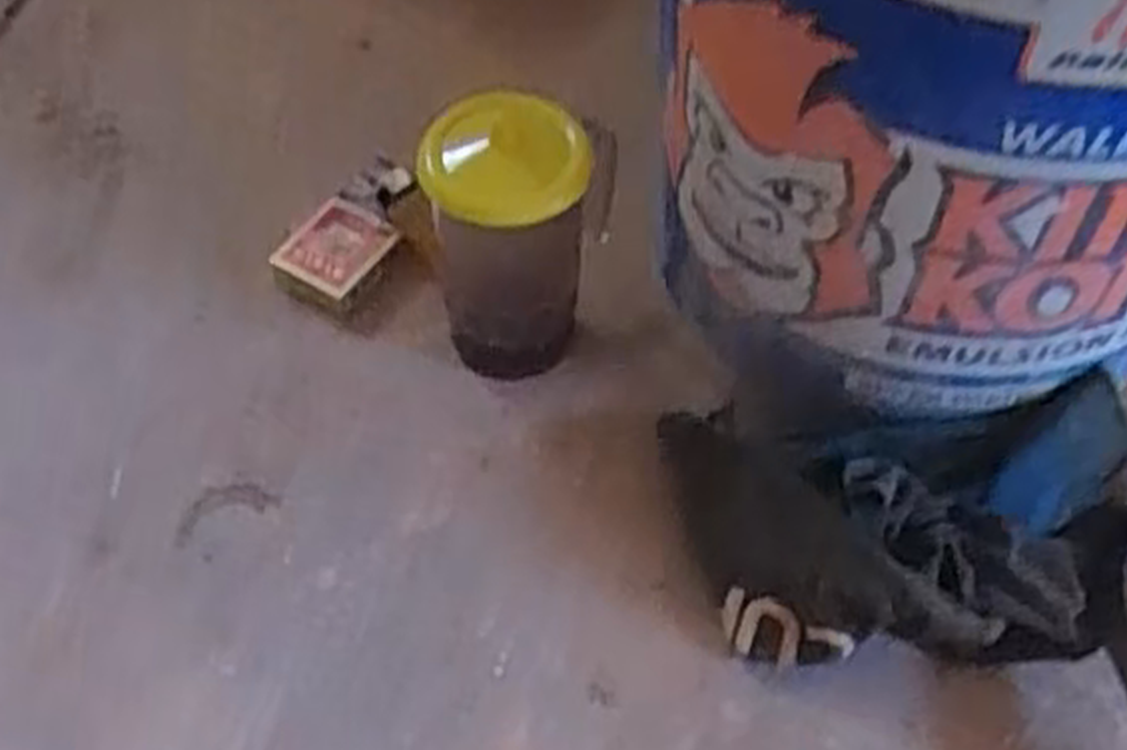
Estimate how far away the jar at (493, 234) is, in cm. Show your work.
Edges: (513, 90), (479, 374)
Physical size ≈ 14.1 cm
Size in pixels = √((513 - 479)² + (374 - 90)²) = 286 px
Focal length ≈ 1280 px
Depth = focal length × physical size / size in pixels = 1280 × 14.1 / 286 = 63.1 cm
